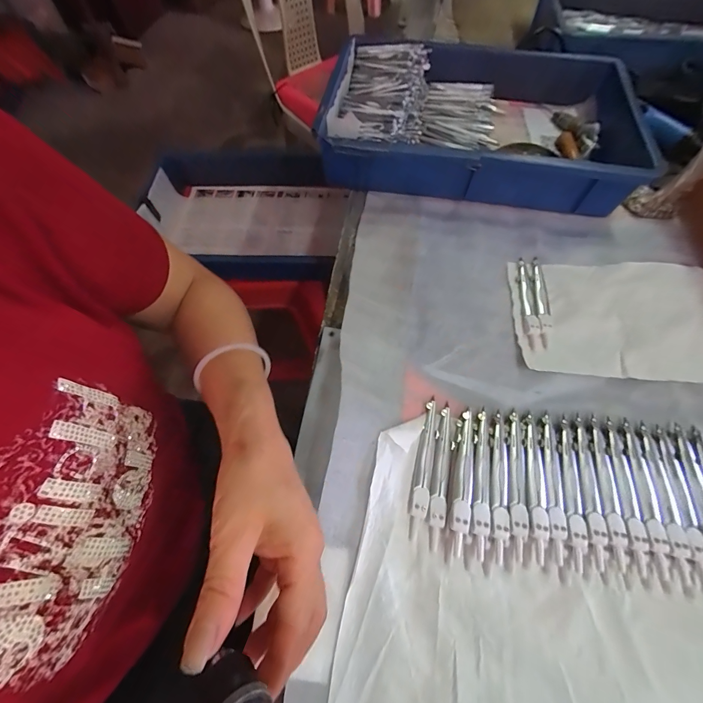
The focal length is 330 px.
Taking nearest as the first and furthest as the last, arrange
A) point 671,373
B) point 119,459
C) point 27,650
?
point 27,650
point 119,459
point 671,373

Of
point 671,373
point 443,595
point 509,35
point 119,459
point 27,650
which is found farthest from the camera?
point 509,35

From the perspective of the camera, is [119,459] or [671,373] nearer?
[119,459]

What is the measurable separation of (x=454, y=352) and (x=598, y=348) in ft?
0.516

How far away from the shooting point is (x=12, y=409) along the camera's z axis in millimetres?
174

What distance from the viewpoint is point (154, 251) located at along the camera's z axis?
27.9 cm

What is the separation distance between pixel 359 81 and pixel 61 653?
2.319 feet

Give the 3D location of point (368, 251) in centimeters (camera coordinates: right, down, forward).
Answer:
(2.2, -12.9, 42.2)

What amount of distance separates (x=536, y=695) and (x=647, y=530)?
15.3 centimetres

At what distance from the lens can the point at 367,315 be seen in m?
0.364

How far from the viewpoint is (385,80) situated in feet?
1.619

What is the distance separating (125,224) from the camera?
0.844 feet

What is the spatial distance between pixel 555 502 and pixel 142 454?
0.340m

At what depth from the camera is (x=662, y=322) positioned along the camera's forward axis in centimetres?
36.5

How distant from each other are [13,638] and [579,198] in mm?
630

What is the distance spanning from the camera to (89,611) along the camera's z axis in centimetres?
20.0

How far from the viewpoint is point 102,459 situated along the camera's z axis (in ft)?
0.693

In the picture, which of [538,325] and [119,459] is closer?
[119,459]

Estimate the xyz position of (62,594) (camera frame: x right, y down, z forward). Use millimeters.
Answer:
(-164, 138, 187)

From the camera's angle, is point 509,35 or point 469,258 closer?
point 469,258

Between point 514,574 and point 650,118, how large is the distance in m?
0.663

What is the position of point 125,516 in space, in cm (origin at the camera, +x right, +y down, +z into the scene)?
(-15.7, 11.5, 22.8)

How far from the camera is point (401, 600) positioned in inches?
10.20
